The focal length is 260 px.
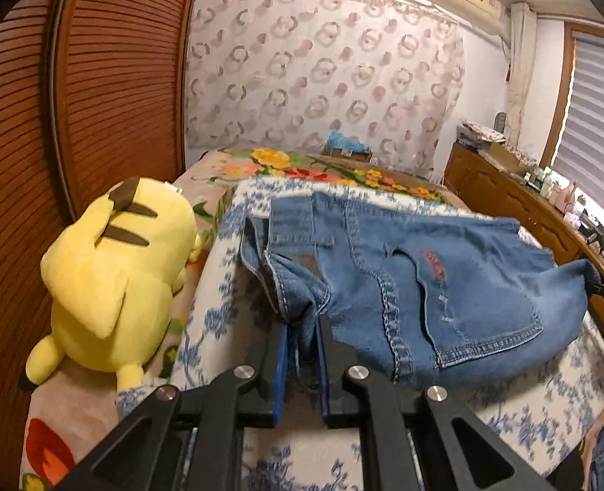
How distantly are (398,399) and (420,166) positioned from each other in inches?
92.43

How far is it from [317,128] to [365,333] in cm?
202.4

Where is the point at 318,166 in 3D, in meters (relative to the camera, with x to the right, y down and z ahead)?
(0.085, -0.406, 1.276)

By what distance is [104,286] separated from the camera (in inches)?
10.54

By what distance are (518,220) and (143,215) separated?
6.178 feet

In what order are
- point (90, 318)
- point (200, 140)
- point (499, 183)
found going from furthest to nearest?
1. point (200, 140)
2. point (499, 183)
3. point (90, 318)

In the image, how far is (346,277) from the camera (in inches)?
7.15

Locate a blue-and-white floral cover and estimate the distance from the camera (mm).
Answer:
(296, 459), 113 mm

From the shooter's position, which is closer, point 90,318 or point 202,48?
point 90,318

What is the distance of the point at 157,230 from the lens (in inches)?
16.25

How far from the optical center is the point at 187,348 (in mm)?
162

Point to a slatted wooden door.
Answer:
(96, 83)

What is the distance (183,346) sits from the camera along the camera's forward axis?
6.40 inches

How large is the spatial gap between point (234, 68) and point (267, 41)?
0.332 meters

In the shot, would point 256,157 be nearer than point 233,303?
No

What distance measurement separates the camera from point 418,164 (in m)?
2.028

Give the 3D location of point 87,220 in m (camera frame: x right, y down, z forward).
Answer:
(-0.345, -0.045, 0.304)

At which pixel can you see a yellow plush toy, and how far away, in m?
(113, 284), 0.283 m

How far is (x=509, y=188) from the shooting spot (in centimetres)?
130.1

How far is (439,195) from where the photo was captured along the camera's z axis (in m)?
1.300
